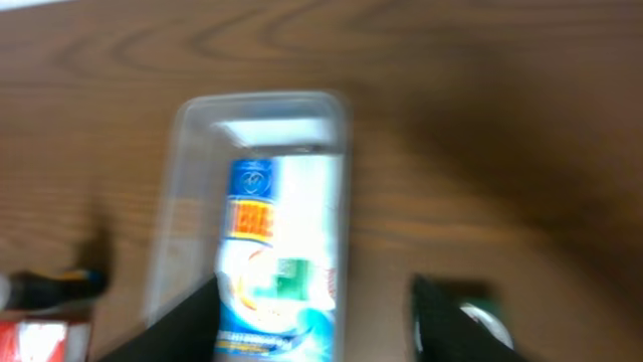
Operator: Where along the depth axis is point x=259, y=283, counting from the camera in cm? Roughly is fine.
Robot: 27 centimeters.
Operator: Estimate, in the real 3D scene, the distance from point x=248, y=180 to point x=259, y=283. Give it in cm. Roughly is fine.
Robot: 9 centimeters.
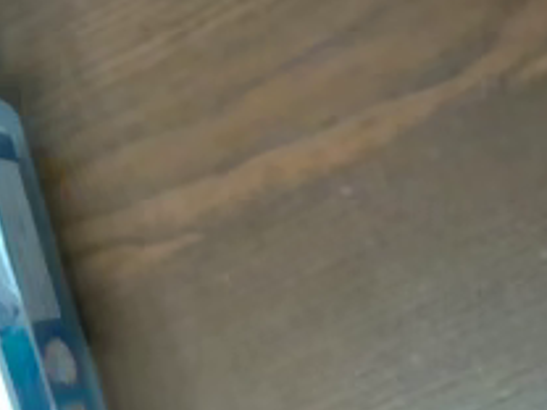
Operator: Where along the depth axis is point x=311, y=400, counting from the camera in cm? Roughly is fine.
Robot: 33 centimeters.
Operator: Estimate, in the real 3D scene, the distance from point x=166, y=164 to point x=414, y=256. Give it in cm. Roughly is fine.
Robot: 11 centimeters.
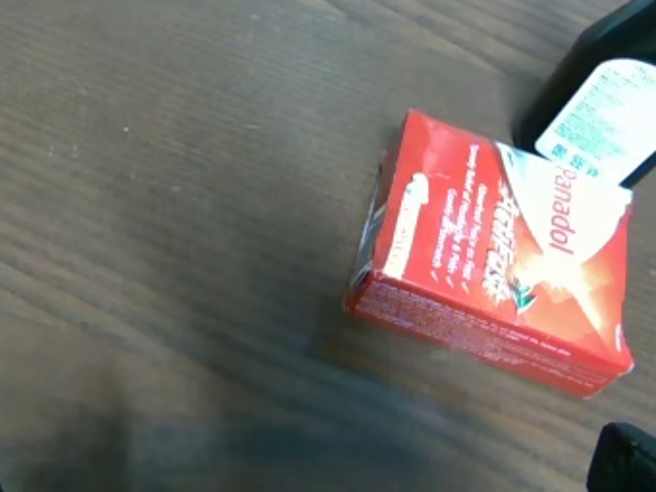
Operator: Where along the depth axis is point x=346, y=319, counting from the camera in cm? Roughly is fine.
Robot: 21 centimeters.
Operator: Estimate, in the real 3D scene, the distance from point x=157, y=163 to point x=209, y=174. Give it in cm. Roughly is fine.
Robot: 2 centimeters.
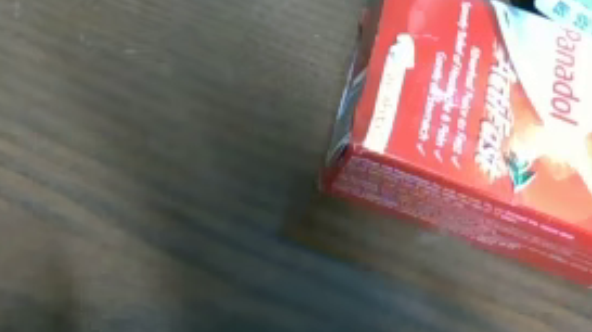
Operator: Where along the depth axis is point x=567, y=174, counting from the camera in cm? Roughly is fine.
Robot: 20 centimeters.
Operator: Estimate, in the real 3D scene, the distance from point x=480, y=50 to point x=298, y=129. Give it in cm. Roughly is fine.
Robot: 6 centimeters.
